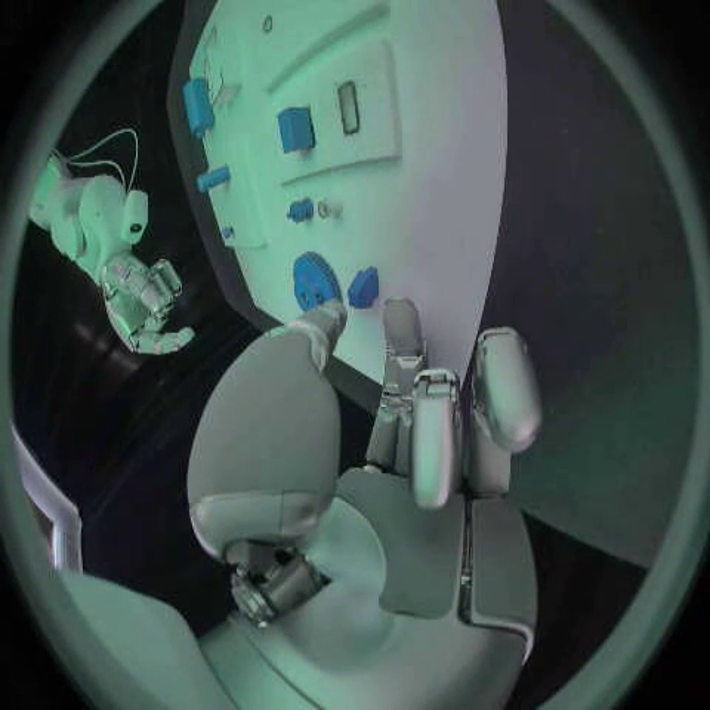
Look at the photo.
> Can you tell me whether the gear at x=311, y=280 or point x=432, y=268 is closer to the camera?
Point x=432, y=268 is the nearer one.
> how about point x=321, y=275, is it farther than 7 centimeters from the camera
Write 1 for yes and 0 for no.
1
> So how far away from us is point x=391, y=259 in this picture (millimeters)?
Maybe 125 millimeters.
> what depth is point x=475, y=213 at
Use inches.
Approximately 3.1 inches.
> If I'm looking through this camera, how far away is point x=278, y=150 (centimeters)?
It's about 11.9 centimeters away.
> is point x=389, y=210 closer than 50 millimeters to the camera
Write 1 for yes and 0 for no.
0
